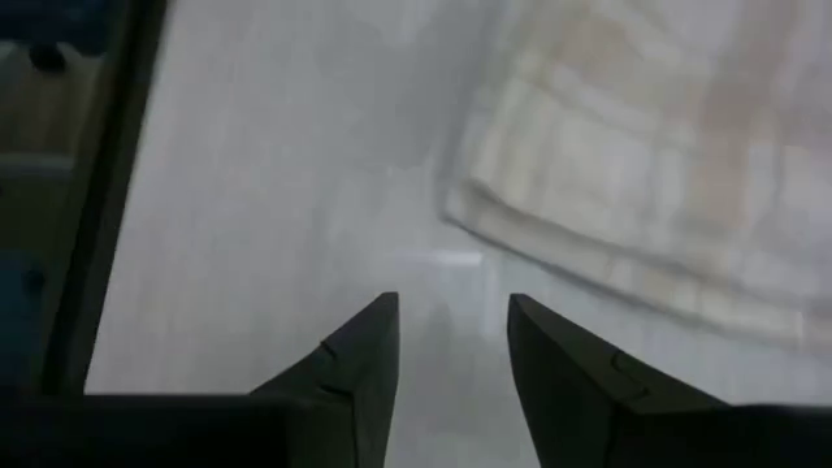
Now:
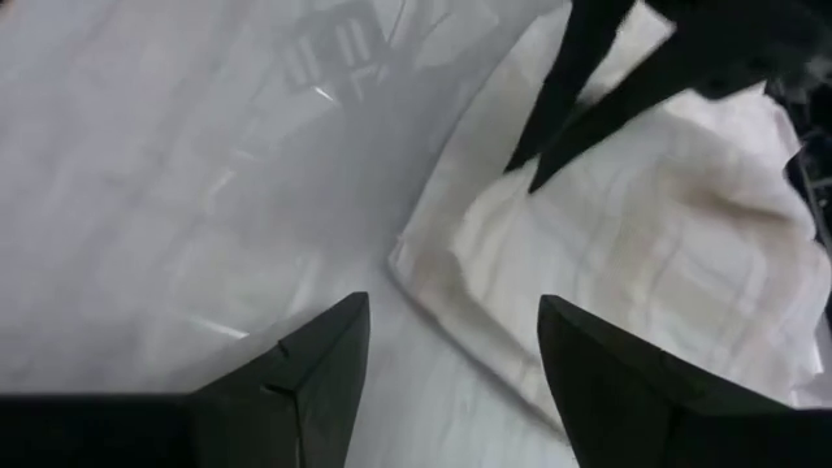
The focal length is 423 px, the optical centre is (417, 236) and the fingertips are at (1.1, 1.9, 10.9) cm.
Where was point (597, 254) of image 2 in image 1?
[682, 127]
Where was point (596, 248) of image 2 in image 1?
[679, 121]
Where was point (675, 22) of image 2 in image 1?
out of view
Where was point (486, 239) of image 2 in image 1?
[516, 151]
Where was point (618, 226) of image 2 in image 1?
[707, 85]
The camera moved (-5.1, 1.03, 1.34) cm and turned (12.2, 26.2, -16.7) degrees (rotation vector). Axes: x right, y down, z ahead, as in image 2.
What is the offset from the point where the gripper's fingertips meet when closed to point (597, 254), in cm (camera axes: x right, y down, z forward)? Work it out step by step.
In image 1: (682, 127)
Lens distortion: small
With the camera's turn undone = (682, 127) rotated by (-12.2, -26.2, 16.7) degrees = (464, 270)
Disparity in x = 464 − 597 = -133 px
Pixels from centre = 464 − 417 = 47 px
Depth = (focal length × move right − pixels from centre × move ahead) / disparity = (423 × (-5.1) − 47 × 1.34) / (-133) = (-2157.3 − 62.98) / (-133) = -2220.28 / (-133) = 16.7 cm
Right of the camera = (x − centre x) × depth / focal length = (597 − 417) × 16.7 / 423 = 7.1 cm
Down from the camera = (y − centre y) × depth / focal length = (254 − 236) × 16.7 / 423 = 0.7 cm
From the fingertips = (right, down, depth) − fingertips = (7.1, 0.7, 16.7) − (1.1, 1.9, 10.9) = (6.0, -1.2, 5.8) cm
Between the fingers? no
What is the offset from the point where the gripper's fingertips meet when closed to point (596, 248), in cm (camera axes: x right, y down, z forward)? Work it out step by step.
In image 1: (679, 121)
Lens distortion: small
With the camera's turn undone = (679, 121) rotated by (-12.2, -26.2, 16.7) degrees = (463, 265)
Disparity in x = 463 − 596 = -133 px
Pixels from centre = 463 − 417 = 46 px
Depth = (focal length × move right − pixels from centre × move ahead) / disparity = (423 × (-5.1) − 46 × 1.34) / (-133) = (-2157.3 − 61.64) / (-133) = -2218.94 / (-133) = 16.7 cm
Right of the camera = (x − centre x) × depth / focal length = (596 − 417) × 16.7 / 423 = 7.1 cm
Down from the camera = (y − centre y) × depth / focal length = (248 − 236) × 16.7 / 423 = 0.5 cm
From the fingertips = (right, down, depth) − fingertips = (7.1, 0.5, 16.7) − (1.1, 1.9, 10.9) = (6.0, -1.4, 5.8) cm
Between the fingers? no
